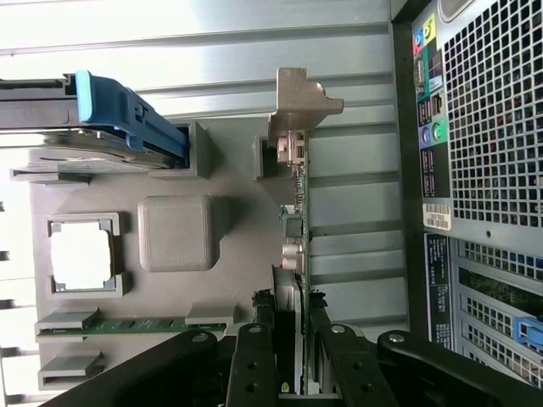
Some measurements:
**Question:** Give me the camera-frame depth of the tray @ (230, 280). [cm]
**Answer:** 26.7 cm

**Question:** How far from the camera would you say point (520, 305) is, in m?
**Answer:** 0.183 m

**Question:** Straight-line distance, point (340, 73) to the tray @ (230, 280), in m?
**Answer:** 0.187 m

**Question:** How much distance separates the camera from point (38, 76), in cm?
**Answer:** 26.7 cm

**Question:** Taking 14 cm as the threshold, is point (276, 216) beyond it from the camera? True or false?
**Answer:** true

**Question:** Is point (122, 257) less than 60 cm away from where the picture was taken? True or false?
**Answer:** true

